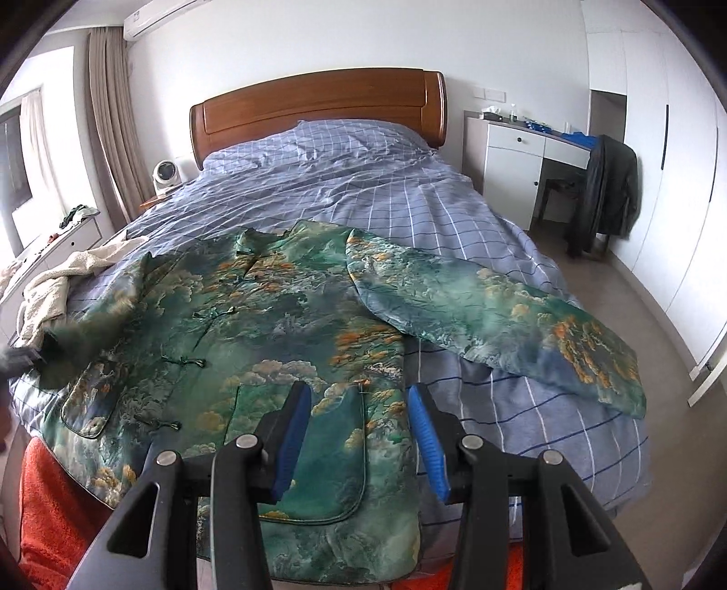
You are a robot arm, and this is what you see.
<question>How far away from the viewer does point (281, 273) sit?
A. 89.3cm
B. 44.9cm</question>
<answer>B</answer>
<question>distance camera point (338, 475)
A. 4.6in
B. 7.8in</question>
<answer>B</answer>
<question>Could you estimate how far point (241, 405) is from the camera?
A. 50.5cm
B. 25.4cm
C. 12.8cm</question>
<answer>B</answer>
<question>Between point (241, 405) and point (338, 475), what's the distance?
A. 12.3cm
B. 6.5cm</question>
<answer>A</answer>
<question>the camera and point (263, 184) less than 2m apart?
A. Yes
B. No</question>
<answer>A</answer>
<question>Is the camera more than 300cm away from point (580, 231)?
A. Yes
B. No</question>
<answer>B</answer>
